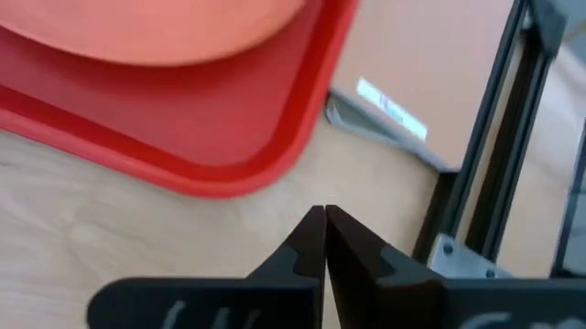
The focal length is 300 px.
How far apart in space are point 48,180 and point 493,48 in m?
0.378

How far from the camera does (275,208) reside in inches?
8.63

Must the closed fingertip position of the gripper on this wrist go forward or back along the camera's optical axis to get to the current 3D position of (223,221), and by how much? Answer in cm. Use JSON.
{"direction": "forward", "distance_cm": 9.6}

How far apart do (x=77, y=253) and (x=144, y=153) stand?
0.069 m

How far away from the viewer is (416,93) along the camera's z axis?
248 mm

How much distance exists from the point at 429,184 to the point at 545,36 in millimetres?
223

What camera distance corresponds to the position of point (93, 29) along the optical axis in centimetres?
16.8

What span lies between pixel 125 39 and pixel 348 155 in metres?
0.173

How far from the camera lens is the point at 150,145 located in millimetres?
187

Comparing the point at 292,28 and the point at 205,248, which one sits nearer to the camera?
the point at 205,248

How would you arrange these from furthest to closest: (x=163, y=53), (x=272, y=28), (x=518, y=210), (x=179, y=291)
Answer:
1. (x=518, y=210)
2. (x=272, y=28)
3. (x=163, y=53)
4. (x=179, y=291)

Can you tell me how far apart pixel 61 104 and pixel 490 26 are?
362 millimetres

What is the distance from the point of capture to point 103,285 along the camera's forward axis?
0.577ft

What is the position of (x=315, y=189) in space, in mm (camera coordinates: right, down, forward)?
(17, 19, 232)

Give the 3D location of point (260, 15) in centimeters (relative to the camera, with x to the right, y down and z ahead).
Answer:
(-2.2, -9.9, 19.9)

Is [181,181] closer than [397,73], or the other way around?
[181,181]

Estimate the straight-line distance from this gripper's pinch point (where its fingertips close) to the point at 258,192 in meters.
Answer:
0.112

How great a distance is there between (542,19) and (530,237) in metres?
0.236

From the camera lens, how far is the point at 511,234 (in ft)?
0.936

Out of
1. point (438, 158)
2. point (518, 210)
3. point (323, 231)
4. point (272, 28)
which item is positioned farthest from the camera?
point (518, 210)

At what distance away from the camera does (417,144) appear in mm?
250

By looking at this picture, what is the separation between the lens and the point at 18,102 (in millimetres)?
158

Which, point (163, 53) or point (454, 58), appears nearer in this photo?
point (163, 53)

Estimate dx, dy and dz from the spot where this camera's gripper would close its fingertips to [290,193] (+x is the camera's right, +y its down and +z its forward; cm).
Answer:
(-1.3, 0.3, 11.5)

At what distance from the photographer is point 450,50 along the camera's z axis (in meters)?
0.267

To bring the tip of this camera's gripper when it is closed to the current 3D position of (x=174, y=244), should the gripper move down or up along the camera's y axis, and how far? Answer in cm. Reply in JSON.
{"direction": "down", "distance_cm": 3.3}

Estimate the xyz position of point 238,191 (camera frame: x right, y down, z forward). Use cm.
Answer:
(-3.6, 1.8, 19.5)
